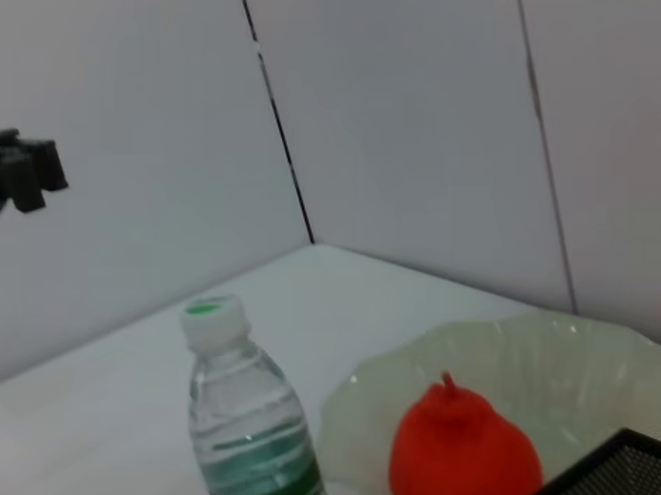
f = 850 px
nearer to lens (point 524,262 / point 176,13): Point 524,262.
shallower of point 185,404 and point 251,453: Point 251,453.
d(point 366,94, point 176,13): 23.8 cm.
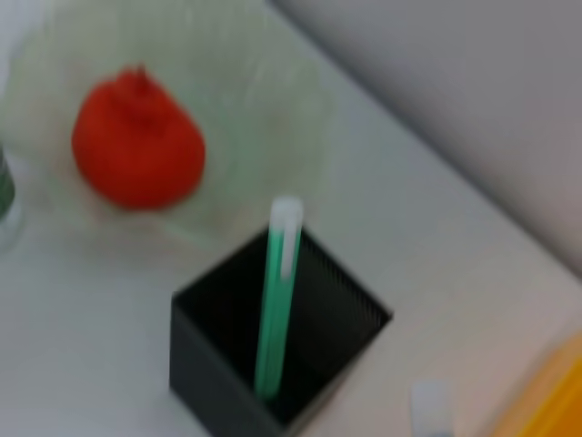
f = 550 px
nearer to lens (point 182,270 / point 201,84): Point 182,270.
shallower of point 425,355 and point 380,205: Point 425,355.
d(point 365,19, point 201,84): 15.0 cm.
